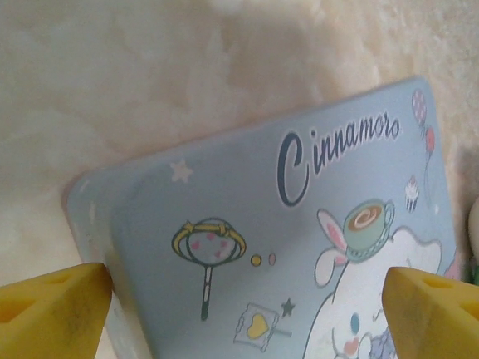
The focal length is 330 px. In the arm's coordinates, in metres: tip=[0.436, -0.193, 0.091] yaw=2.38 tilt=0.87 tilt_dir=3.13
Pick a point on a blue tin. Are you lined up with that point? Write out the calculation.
Blue tin: at (258, 201)
Where the gripper would land if lowered straight down: (247, 281)
Offset right in the picture ≈ 0.001 m
Offset up in the picture ≈ 0.023 m
Picture right, in the arm's axes = (cos(yaw), sin(yaw)) = (cos(2.38), sin(2.38)) = (-0.724, 0.690)
Picture up, in the arm's axes = (-sin(yaw), cos(yaw)) = (-0.690, -0.724)
Move = offset right · picture right + offset up · picture up = 0.001 · (-0.724, 0.690) + 0.023 · (-0.690, -0.724) = (-0.017, -0.016) m
Target = tip + move = (0.436, -0.193) + (-0.017, -0.016) = (0.419, -0.209) m
Distance to move = √((-0.017)² + (-0.016)²) = 0.023 m
Lined up (within 0.02 m)? 0.023 ≥ 0.02, so no
